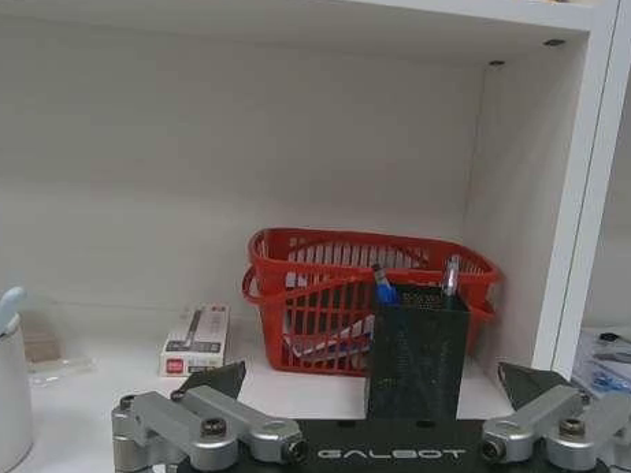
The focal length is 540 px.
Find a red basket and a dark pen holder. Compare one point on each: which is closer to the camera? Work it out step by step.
Red basket: at (312, 274), depth ≈ 49.0 cm
Dark pen holder: at (418, 349), depth ≈ 41.3 cm
Compare the depths: 41.3 < 49.0
Closer: dark pen holder
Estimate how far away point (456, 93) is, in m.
0.641
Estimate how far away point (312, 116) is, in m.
0.632
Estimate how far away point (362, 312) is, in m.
0.506
